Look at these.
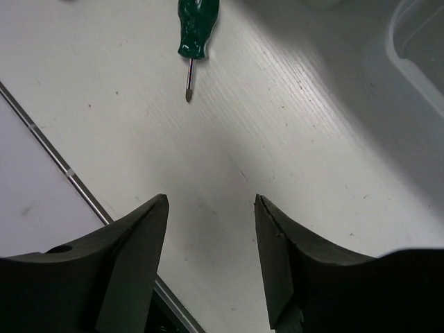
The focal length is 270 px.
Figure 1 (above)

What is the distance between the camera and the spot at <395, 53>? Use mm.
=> Around 224 millimeters.
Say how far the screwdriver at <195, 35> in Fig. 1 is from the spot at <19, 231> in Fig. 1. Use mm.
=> Around 320 millimeters.
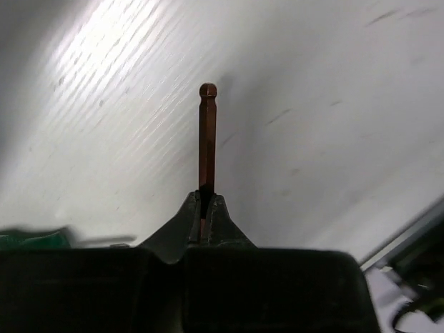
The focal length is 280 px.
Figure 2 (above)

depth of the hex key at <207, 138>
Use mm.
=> Around 158 millimeters.
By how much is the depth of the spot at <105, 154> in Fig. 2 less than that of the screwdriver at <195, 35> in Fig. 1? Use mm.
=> 59 millimeters.
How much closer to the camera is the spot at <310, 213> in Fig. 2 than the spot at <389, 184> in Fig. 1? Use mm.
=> 50 millimeters.
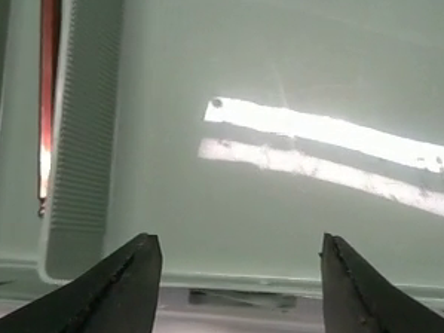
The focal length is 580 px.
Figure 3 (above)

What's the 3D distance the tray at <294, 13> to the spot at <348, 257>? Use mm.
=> Around 157 millimeters.
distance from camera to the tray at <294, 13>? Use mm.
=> Around 255 millimeters.
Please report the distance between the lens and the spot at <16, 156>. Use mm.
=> Around 366 millimeters.
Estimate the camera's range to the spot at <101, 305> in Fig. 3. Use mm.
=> Around 99 millimeters.
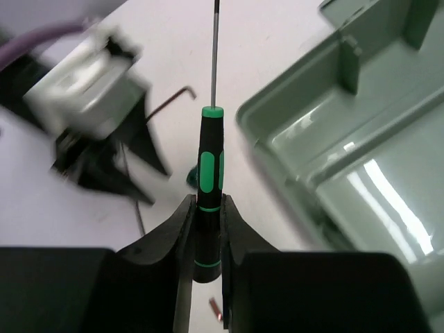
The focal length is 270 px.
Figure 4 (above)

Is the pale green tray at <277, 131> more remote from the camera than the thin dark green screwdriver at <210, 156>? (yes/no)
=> Yes.
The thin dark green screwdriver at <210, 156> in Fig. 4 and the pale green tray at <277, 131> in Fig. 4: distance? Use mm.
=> Around 322 millimeters.
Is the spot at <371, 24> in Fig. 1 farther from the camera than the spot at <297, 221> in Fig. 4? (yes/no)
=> No.
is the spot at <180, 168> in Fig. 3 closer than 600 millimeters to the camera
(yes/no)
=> Yes.
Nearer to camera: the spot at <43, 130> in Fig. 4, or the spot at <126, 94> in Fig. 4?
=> The spot at <126, 94> in Fig. 4.
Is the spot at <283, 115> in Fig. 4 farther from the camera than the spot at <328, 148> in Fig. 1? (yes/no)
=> Yes.
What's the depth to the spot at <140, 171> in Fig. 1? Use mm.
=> Around 290 millimeters.
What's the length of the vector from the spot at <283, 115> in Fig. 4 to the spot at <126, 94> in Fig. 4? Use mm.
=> Around 273 millimeters.
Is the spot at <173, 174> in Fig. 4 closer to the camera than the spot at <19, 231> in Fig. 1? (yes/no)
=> No.
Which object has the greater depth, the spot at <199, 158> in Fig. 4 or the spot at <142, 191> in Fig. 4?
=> The spot at <142, 191> in Fig. 4.
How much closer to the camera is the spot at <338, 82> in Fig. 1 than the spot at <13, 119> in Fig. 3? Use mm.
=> 135 millimeters.
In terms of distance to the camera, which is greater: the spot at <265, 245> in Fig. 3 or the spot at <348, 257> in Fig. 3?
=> The spot at <265, 245> in Fig. 3.
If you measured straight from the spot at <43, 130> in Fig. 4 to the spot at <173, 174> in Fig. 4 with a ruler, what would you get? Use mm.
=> Around 280 millimeters.
